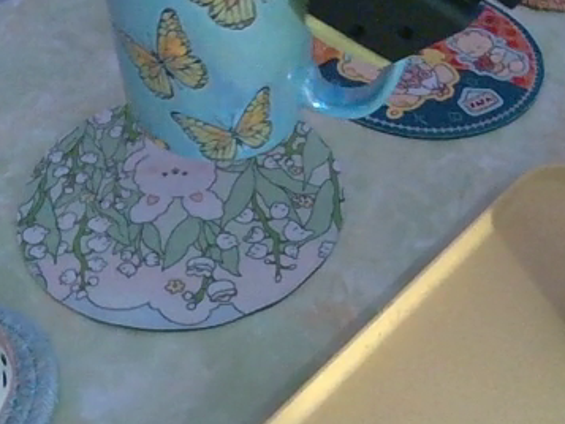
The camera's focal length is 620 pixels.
Camera distance of pixel column 284, row 98 (cm)? -> Around 26.5 cm.
Give me the depth of pixel column 265, row 103. Use cm. -> Pixel column 265, row 103 sits about 26.1 cm away.
What's the camera's distance to pixel column 3, row 5 (cm)? -> About 48.8 cm.
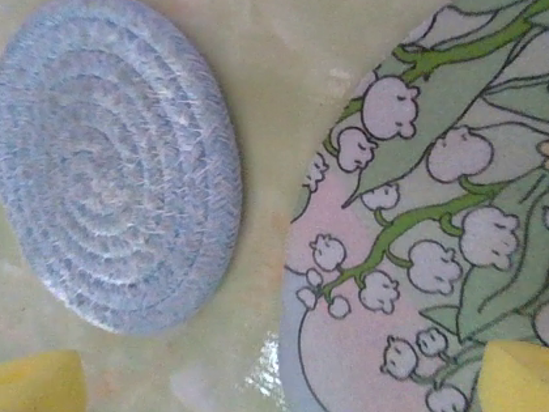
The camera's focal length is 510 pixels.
Camera distance of pixel column 347, row 195 (cm)? -> Around 11.8 cm.
Give me the depth of pixel column 377, row 393. Use cm. -> Pixel column 377, row 393 sits about 12.5 cm away.
What's the camera's distance to pixel column 162, row 141 (cm)? -> About 13.8 cm.
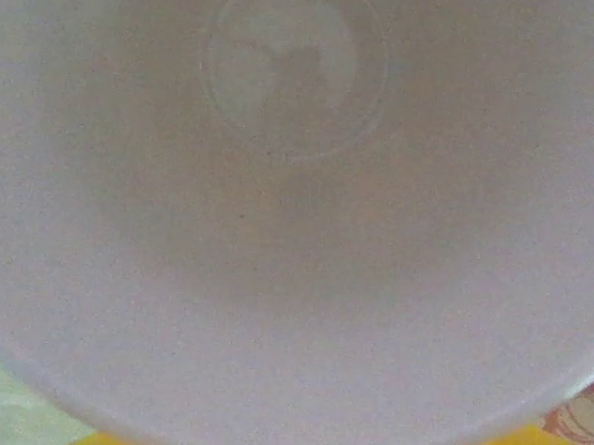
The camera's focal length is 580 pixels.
Camera distance of pixel column 501, row 104 (cm)? -> Around 8.6 cm.
Give me the depth of pixel column 85, row 6. Use cm. -> Pixel column 85, row 6 sits about 8.1 cm away.
What's the camera's distance to pixel column 364, row 89 (cm)? -> About 13.8 cm.
